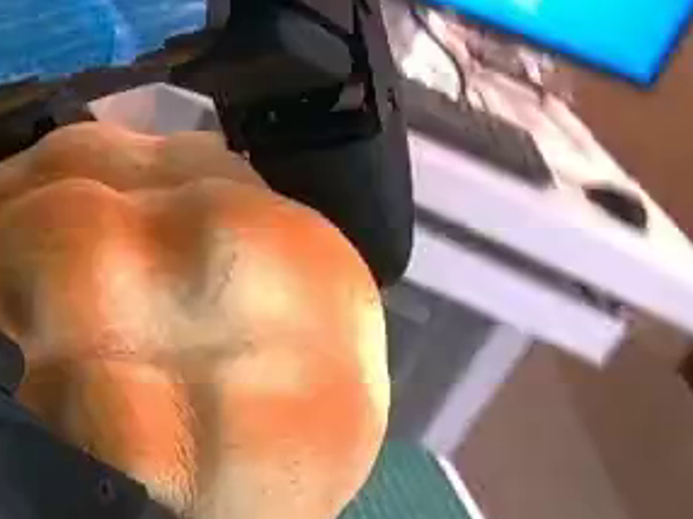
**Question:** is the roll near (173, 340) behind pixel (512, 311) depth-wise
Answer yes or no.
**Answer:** No.

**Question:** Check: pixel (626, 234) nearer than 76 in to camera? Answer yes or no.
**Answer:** Yes.

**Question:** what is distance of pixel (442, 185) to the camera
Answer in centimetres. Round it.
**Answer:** 103

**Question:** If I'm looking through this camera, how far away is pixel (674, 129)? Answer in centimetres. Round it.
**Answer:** 347

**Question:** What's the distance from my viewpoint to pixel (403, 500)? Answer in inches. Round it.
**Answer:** 20

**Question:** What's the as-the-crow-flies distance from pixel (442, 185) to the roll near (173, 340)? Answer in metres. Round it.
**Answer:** 0.92

